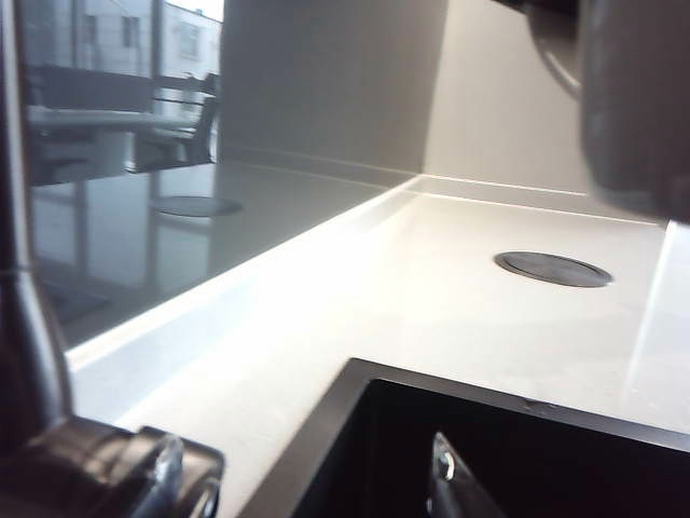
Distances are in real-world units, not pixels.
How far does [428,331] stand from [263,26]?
0.335 m

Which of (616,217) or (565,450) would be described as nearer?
(565,450)

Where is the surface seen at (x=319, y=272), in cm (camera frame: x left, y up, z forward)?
(4.6, -1.6, 64.4)

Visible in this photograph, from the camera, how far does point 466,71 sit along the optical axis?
128.2 cm

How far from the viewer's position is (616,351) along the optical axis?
19.16 inches

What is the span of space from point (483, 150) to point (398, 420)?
108.6 centimetres

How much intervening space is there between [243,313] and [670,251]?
902mm

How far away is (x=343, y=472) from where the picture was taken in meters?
0.323

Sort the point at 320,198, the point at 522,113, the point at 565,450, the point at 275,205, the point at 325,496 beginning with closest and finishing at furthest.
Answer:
the point at 325,496 → the point at 565,450 → the point at 275,205 → the point at 320,198 → the point at 522,113

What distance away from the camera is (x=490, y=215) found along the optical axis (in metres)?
1.197

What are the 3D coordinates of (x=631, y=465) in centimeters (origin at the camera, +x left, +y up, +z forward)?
(-19.1, -14.1, 33.8)

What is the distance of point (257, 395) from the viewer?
35.0 cm

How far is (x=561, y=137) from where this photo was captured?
1.272 meters

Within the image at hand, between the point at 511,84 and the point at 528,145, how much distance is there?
0.161 metres

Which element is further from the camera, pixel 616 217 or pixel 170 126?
pixel 616 217

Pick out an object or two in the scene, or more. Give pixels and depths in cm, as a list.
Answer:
- round dark disc (551, 270): 76.0 cm

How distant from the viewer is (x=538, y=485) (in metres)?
0.358

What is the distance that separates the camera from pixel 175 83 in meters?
0.359
